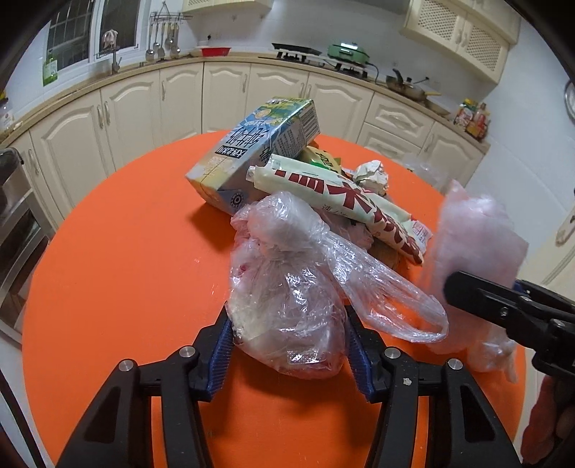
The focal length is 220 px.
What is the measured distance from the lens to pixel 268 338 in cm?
9.8

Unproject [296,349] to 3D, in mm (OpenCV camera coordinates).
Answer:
(3, 44, 98)

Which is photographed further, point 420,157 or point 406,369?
point 420,157

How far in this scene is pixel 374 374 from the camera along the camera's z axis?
0.075 meters

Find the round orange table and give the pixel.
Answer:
(107,259)

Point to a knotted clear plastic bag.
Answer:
[284, 306]

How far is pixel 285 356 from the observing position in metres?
0.098

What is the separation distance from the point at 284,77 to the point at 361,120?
1.846 feet

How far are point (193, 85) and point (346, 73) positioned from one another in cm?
101.9

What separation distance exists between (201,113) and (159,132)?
17.88 inches

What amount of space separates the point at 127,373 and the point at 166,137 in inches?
61.30

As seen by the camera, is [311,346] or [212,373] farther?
[311,346]

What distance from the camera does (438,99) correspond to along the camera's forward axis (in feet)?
3.996

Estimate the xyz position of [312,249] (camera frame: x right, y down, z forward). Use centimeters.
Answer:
(1.0, -0.1, 10.2)

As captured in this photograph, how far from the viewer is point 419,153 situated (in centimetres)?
120.5

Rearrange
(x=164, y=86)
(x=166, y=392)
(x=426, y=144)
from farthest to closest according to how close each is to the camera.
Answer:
1. (x=426, y=144)
2. (x=164, y=86)
3. (x=166, y=392)

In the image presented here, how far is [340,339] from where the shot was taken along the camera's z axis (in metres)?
0.102

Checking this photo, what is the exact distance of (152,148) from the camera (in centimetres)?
110.9

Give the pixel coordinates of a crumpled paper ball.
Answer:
(372, 172)

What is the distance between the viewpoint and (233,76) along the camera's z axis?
118.3cm

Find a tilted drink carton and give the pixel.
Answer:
(251, 158)
